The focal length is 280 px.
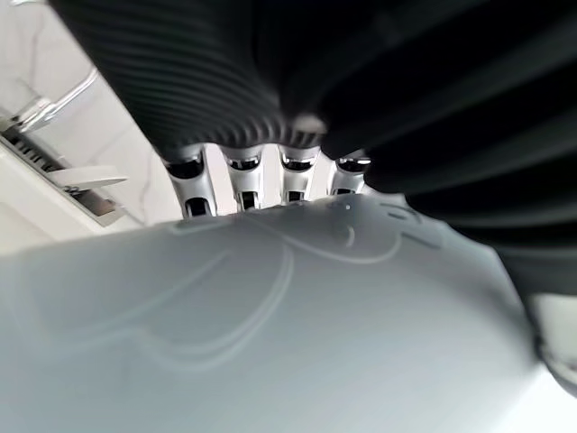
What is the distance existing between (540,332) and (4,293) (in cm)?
13.1

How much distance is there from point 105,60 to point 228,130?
0.094 ft

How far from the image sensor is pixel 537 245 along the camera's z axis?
6.0cm

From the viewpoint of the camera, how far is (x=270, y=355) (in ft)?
0.233

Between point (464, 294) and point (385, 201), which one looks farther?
point (385, 201)

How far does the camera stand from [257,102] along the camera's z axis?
0.217 feet

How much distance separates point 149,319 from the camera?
7.0 cm

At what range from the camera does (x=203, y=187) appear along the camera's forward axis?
0.382 ft

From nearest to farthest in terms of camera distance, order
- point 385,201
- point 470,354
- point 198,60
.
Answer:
point 198,60 < point 470,354 < point 385,201

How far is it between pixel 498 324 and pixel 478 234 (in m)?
0.029

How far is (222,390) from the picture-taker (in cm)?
6.5

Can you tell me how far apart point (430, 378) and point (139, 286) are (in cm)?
8.2

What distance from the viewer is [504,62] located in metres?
0.041

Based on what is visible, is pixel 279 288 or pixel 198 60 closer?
pixel 198 60

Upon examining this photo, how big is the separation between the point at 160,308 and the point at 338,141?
0.061m

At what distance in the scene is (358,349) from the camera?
0.250 feet

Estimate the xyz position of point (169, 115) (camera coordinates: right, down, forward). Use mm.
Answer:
(-31, -28, 68)

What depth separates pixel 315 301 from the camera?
0.078m

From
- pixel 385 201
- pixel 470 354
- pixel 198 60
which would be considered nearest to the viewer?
pixel 198 60

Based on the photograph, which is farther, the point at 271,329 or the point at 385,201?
the point at 385,201

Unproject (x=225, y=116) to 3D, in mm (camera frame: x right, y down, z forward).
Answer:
(-18, -29, 70)

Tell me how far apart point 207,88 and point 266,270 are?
1.95 inches

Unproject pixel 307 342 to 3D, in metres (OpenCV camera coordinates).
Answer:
(0.003, 0.028, 0.073)
